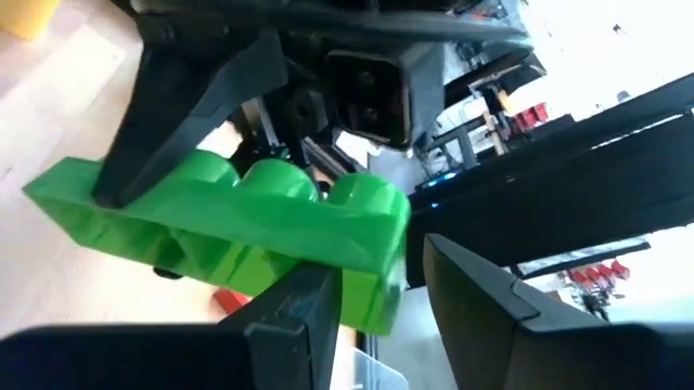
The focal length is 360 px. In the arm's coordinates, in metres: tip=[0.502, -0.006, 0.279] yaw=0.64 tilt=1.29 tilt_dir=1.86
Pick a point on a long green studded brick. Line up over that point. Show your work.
Long green studded brick: at (225, 229)
Going straight down, the gripper lands: below the image
Gap right in the image ≈ -0.041 m
Gap up in the image ≈ -0.005 m, ignoring height (the point only appears above the landing spot because of the viewpoint)
Image right, in the arm's axes = (cos(yaw), sin(yaw)) = (cos(0.64), sin(0.64)) = (0.802, 0.597)
Image up, in the arm's axes = (-sin(yaw), cos(yaw)) = (-0.597, 0.802)
Move = gap right × image right + gap up × image up = -0.041 × (0.802, 0.597) + (-0.005) × (-0.597, 0.802) = (-0.030, -0.028) m
Target = tip + move = (0.502, -0.006) + (-0.030, -0.028) = (0.472, -0.034) m
Distance to move = √((-0.030)² + (-0.028)²) = 0.041 m
Already lined up (within 0.02 m)? 0.041 ≥ 0.02, so no
